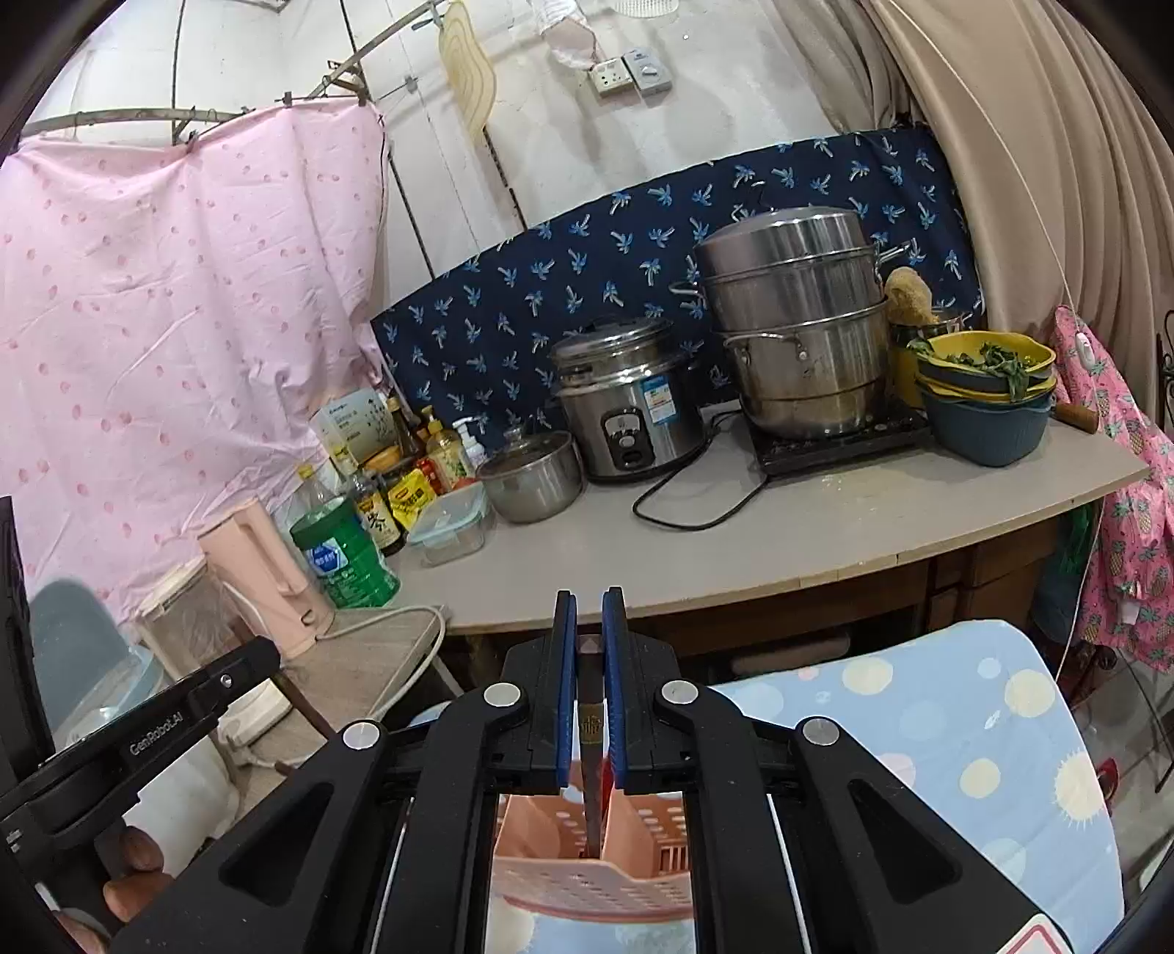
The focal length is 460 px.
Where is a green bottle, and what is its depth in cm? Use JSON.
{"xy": [332, 538], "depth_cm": 62.7}
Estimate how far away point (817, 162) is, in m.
0.659
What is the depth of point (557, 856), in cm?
23.6
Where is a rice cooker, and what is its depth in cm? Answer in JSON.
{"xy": [621, 379], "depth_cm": 70.5}
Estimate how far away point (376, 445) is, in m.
1.021
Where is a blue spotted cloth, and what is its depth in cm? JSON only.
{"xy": [467, 343], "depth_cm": 102.8}
